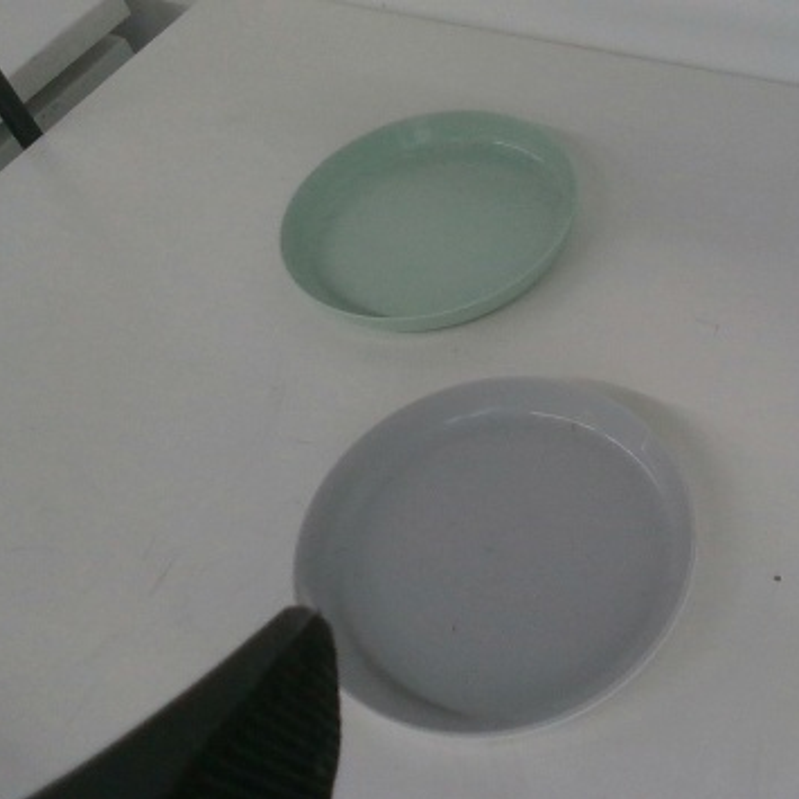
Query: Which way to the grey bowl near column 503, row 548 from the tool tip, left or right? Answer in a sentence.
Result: Measured against the claw, the grey bowl near column 503, row 548 lies left.
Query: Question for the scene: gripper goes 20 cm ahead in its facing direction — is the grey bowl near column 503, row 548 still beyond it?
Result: Yes
